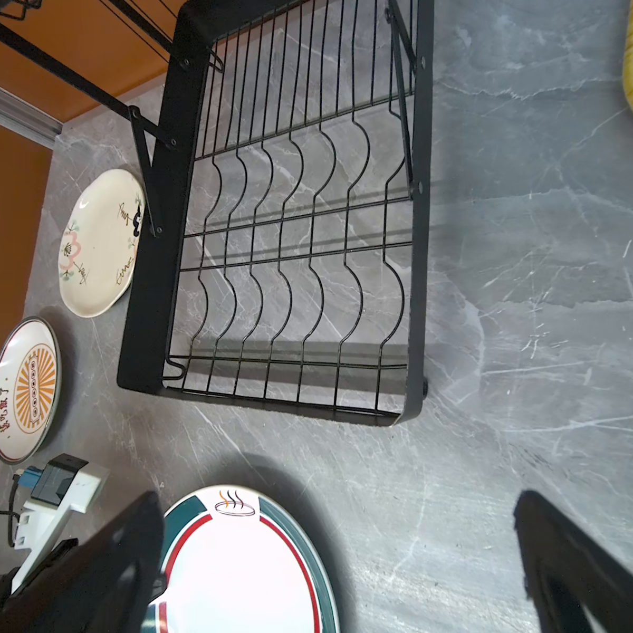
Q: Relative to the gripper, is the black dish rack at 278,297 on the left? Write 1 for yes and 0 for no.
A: 1
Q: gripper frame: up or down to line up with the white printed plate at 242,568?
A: down
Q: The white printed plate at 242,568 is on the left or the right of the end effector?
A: left
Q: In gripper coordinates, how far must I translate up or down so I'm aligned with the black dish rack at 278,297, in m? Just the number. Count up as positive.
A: -0.065
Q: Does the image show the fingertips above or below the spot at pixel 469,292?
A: below
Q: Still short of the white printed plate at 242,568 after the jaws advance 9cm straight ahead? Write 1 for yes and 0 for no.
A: 1
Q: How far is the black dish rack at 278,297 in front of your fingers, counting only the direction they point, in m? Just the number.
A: 0.268
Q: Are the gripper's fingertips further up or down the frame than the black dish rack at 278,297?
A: down
